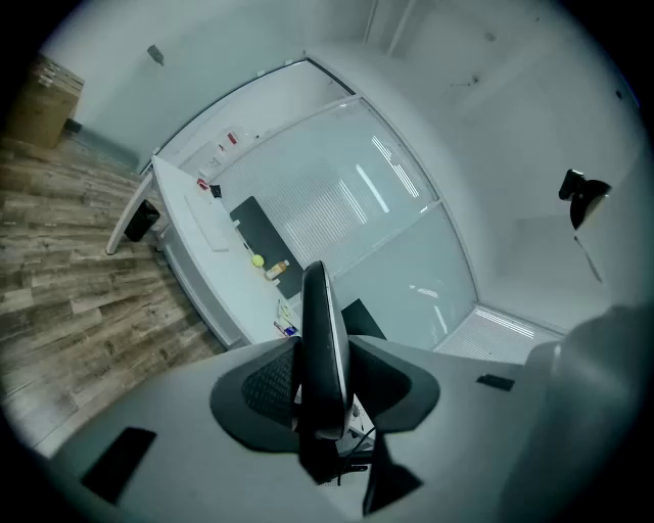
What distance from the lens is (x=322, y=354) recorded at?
89 mm

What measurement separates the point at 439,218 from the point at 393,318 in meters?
0.941

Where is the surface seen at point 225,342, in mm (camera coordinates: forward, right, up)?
(1067, -826, -672)

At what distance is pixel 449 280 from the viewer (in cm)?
117.1

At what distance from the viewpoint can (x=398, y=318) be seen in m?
1.160

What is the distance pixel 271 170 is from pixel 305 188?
0.946 feet

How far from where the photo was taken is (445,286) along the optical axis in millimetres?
1172

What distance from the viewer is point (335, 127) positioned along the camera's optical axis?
1000mm

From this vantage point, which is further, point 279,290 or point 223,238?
point 279,290

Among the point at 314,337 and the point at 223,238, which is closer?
the point at 314,337

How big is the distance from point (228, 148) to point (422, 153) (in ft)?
7.445

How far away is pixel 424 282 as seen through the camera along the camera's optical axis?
115.2 cm

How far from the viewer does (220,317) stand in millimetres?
1057

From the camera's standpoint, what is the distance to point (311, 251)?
1064mm

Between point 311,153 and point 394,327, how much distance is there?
152.5 centimetres

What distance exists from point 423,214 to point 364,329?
3.341 ft

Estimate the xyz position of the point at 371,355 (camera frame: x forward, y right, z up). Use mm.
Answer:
(78, 27, -54)

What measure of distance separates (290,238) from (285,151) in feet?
2.173

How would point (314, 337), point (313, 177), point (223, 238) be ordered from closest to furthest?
1. point (314, 337)
2. point (223, 238)
3. point (313, 177)

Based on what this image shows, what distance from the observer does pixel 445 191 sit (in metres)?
1.109

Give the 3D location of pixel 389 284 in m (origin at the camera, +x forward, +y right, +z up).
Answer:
(1.128, 0.502, -0.173)

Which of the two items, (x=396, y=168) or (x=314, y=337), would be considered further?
(x=396, y=168)

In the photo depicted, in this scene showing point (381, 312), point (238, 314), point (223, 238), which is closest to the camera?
point (238, 314)
